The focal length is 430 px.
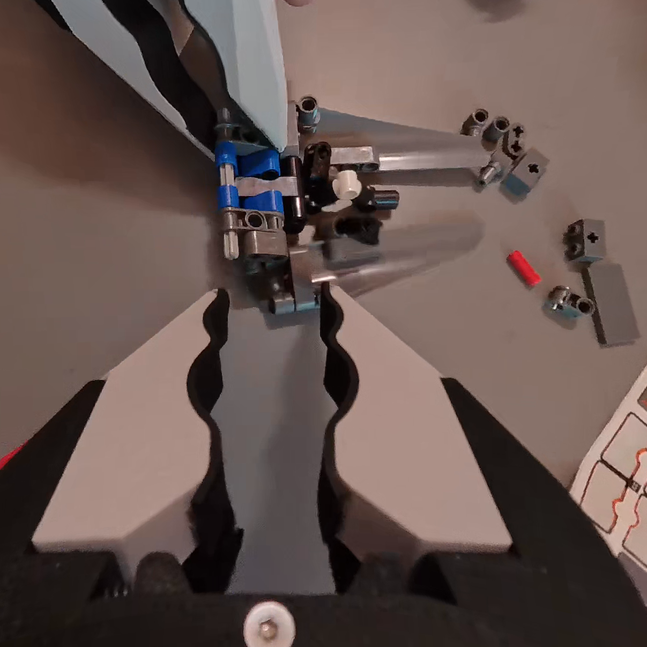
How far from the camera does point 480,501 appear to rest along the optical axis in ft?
0.23

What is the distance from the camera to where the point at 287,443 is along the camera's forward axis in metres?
0.16

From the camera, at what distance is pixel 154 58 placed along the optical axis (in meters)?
0.13

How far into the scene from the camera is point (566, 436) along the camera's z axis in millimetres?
181

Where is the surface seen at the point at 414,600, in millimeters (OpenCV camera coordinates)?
(10, 34, 53)

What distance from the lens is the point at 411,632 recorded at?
5.0 centimetres

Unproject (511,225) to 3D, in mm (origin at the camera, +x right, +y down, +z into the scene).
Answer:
(76, -41, 193)

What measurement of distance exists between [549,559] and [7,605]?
7.3 cm

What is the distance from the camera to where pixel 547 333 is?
0.19 meters

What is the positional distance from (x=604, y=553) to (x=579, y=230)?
0.16 metres

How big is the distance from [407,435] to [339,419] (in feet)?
0.04

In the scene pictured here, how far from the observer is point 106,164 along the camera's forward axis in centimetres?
15.9

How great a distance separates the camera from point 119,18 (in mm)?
123

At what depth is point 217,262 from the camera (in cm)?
16.2

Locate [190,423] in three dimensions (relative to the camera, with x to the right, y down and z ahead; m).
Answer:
(-0.026, 0.019, 0.079)
